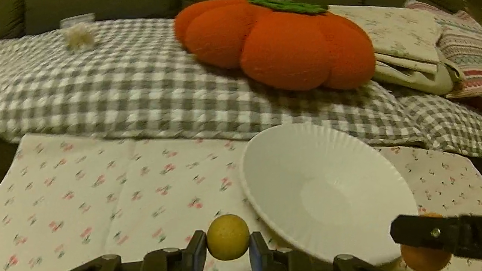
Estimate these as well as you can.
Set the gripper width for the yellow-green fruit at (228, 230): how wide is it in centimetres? 2.1cm.
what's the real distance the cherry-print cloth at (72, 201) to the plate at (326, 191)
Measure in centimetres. 29.2cm.
